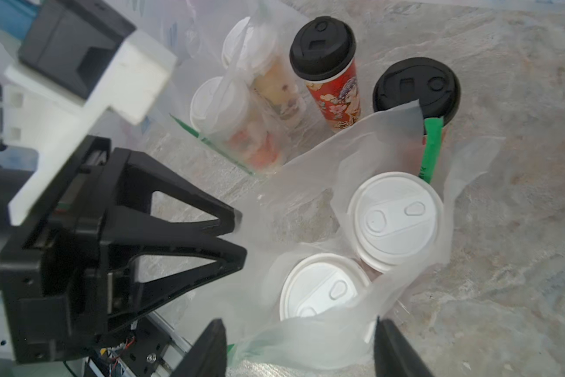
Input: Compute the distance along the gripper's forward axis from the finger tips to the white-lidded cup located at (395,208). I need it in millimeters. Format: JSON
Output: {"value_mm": 162}
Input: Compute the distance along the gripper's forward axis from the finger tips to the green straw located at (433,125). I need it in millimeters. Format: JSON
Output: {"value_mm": 161}
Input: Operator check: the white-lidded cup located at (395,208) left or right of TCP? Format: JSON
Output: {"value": "right"}
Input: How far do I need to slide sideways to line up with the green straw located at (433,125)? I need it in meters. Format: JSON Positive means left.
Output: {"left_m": -0.10}
